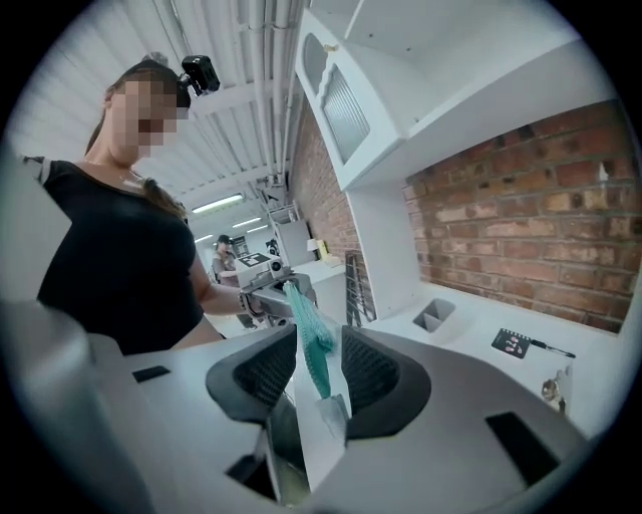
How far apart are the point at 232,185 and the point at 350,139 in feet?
11.000

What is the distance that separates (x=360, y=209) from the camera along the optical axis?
0.501 m

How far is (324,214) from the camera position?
1.810 metres

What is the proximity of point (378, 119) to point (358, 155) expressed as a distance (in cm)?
10.8

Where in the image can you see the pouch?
(309,342)

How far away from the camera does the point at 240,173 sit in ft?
9.196

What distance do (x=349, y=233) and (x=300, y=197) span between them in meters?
1.816

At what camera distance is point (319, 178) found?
1.567 metres

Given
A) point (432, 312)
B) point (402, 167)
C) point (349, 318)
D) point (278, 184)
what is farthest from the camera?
point (278, 184)

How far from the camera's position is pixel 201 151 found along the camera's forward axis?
1751 mm

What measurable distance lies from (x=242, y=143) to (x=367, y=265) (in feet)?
9.471

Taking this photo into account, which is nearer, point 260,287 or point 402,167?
point 260,287

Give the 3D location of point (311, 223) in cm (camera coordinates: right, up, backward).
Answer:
(-15.9, 55.6, -254.7)

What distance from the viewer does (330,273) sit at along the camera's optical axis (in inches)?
61.04

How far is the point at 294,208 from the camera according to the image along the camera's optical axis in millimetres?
3224

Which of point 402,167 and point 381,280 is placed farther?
point 381,280

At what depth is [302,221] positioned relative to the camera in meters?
2.775

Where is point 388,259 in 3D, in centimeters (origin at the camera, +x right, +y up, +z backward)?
(25.4, -1.3, -54.1)
